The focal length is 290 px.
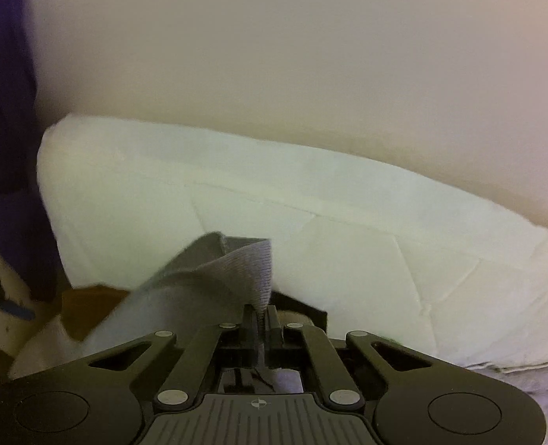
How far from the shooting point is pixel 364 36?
27.8cm

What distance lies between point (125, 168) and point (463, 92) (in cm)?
39.6

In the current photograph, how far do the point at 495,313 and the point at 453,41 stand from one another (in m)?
0.338

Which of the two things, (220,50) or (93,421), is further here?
(220,50)

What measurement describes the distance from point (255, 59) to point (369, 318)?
1.054 ft

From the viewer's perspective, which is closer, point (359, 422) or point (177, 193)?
point (359, 422)

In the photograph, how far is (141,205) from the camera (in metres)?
0.258

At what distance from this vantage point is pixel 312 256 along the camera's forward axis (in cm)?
26.4

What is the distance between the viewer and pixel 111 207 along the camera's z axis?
26.5cm

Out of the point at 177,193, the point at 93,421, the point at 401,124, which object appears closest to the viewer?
the point at 93,421

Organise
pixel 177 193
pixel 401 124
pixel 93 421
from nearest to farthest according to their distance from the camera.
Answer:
pixel 93 421, pixel 177 193, pixel 401 124

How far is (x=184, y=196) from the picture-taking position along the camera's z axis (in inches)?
9.85

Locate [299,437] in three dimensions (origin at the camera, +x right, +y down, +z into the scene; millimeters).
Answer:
(5, 39, 43)

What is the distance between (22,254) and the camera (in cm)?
36.7

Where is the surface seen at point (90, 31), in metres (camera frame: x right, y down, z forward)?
(-0.262, -0.291, 0.300)

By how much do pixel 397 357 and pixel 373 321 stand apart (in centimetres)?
23.0

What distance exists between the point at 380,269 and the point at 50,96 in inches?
21.77

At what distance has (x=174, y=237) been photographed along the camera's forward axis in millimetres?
267

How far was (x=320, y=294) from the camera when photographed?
0.904 ft

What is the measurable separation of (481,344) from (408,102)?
33.7 centimetres

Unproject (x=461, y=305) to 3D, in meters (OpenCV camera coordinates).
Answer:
(0.221, 0.092, 0.280)

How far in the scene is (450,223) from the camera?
26.3 centimetres

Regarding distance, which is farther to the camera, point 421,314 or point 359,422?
point 421,314
